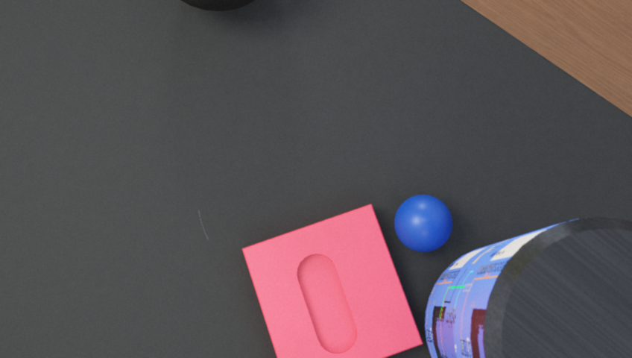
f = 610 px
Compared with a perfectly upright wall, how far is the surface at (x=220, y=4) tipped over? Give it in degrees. 5
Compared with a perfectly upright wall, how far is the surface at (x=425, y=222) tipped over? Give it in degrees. 83
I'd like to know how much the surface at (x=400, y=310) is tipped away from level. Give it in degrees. 0
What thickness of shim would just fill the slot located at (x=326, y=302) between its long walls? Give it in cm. 1.8
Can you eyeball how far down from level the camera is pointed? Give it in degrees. 79
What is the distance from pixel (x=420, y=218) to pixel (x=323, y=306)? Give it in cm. 5.9
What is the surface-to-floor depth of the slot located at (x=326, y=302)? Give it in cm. 0.3
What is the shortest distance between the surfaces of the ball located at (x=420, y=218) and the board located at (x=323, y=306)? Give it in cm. 0.6
